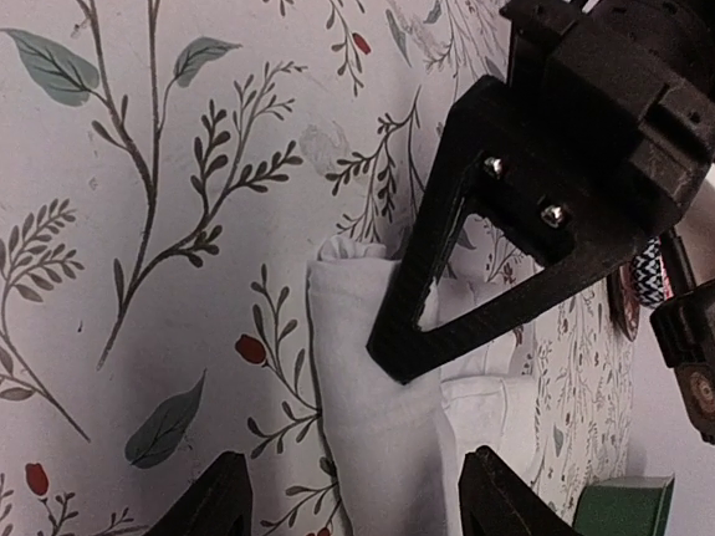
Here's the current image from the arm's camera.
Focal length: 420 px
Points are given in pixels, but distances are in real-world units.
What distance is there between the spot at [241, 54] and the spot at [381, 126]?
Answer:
6.6cm
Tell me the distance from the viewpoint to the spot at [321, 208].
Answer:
14.1cm
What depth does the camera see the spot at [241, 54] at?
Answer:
12.3cm
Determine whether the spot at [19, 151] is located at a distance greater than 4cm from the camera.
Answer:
Yes
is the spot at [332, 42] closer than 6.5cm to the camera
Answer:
No
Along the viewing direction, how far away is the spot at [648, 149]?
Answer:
7.8cm
